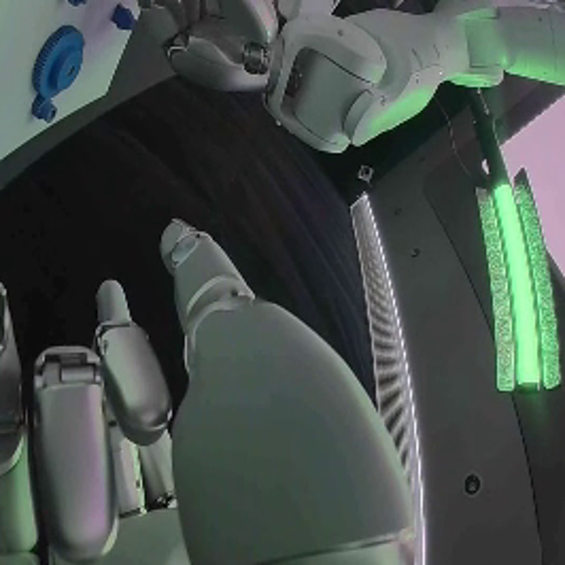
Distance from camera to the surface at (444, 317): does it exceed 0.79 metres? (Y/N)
Y
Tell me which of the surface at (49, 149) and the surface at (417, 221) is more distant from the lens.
the surface at (417, 221)
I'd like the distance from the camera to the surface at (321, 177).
around 2.72 metres
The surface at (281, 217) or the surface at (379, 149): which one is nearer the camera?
the surface at (281, 217)
